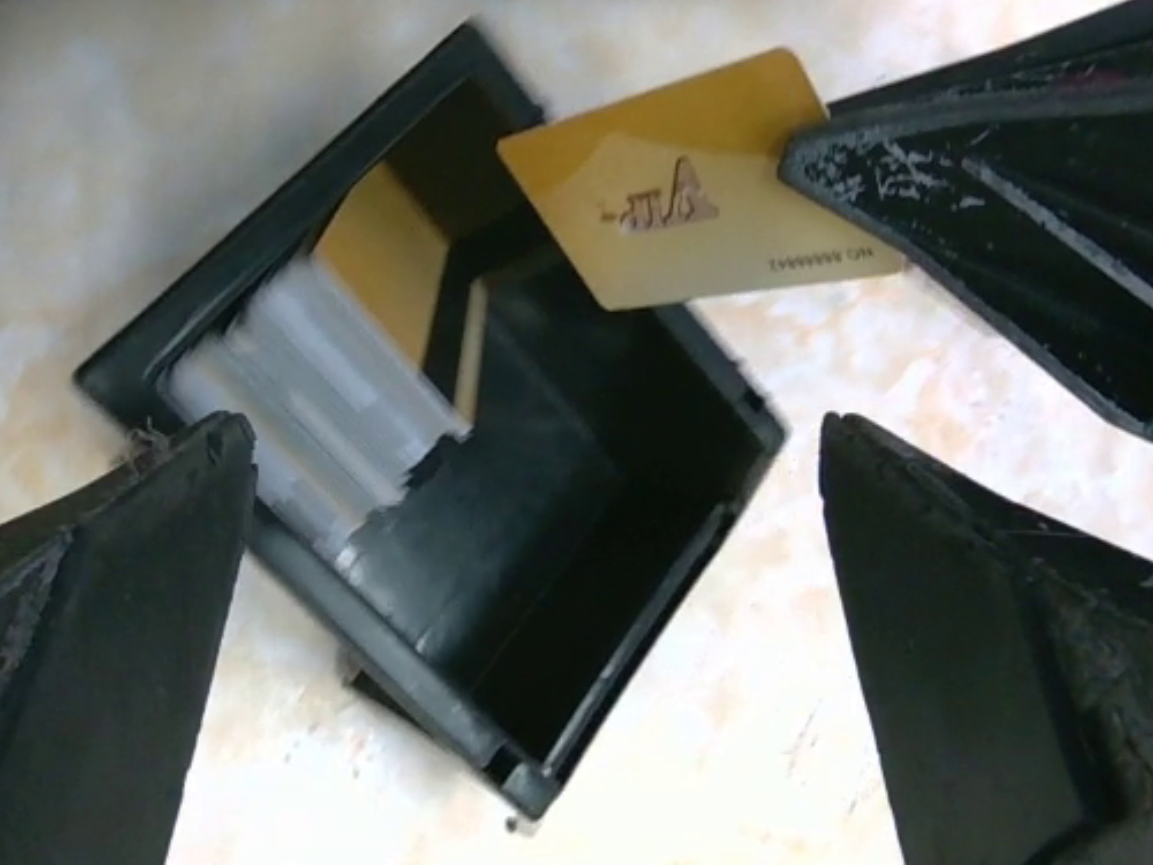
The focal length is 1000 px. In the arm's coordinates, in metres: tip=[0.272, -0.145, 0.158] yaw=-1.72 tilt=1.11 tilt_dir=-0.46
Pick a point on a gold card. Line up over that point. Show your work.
Gold card: pixel (669, 208)
Going straight down, the gripper lands at: (338, 449)
Offset right in the image: about 0.056 m
Offset up in the image: about 0.051 m
Image right, in the arm's axes = (cos(yaw), sin(yaw)) = (cos(-1.72), sin(-1.72)) = (-0.149, -0.989)
Image up, in the arm's axes = (-sin(yaw), cos(yaw)) = (0.989, -0.149)
Move = offset right * image right + offset up * image up = 0.056 * (-0.149, -0.989) + 0.051 * (0.989, -0.149) = (0.042, -0.063) m
New position = tip + move = (0.272, -0.145) + (0.042, -0.063) = (0.314, -0.208) m
Distance to move = sqrt(0.042^2 + (-0.063)^2) = 0.076 m
Lined up already (within 0.02 m)? 0.076 >= 0.02, so no
